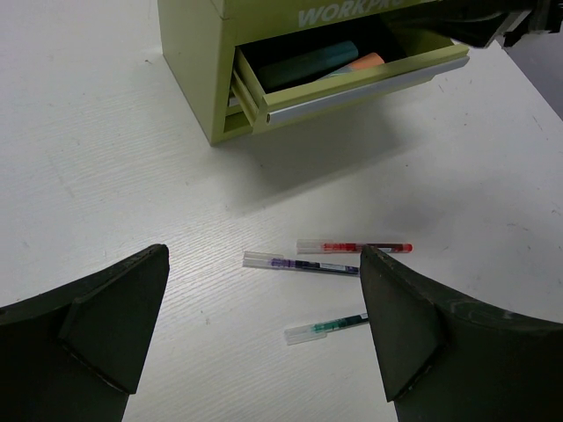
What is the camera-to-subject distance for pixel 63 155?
36.9cm

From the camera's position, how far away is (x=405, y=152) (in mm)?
473

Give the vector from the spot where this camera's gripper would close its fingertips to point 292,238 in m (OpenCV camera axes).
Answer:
(0.025, 0.011, 0.242)

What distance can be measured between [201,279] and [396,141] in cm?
31.9

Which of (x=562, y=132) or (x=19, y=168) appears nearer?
(x=19, y=168)

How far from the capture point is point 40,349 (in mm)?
70

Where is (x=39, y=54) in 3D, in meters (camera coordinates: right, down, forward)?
(-0.279, -0.189, 0.405)

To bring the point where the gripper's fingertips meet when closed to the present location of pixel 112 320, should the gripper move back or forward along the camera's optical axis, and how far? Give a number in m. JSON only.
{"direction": "back", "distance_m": 0.050}

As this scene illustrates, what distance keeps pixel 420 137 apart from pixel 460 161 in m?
0.07

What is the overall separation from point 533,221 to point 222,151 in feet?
1.44

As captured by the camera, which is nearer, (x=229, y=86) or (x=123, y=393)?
(x=123, y=393)

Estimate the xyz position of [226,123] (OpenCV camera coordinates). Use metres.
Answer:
(-0.056, -0.105, 0.399)

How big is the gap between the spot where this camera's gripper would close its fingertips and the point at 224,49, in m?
0.20

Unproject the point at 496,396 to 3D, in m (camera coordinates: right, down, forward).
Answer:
(0.039, 0.032, 0.061)

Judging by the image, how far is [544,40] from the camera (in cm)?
59.1

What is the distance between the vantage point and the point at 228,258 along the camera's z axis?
0.37 meters

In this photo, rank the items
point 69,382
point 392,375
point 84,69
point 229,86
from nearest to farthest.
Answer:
point 69,382, point 392,375, point 229,86, point 84,69

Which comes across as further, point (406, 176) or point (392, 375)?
point (406, 176)

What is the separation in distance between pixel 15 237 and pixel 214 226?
0.626ft

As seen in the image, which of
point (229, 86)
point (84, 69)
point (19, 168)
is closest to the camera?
point (229, 86)

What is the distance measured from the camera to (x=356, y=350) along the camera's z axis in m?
0.36

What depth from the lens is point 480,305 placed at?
0.08 meters

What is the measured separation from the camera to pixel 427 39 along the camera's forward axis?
0.39 m

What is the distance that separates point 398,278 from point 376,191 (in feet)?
1.16

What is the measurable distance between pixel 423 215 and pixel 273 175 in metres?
0.20

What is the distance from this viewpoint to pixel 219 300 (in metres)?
0.35

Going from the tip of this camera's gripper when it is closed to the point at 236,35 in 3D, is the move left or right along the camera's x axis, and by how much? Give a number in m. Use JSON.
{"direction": "left", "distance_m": 0.026}
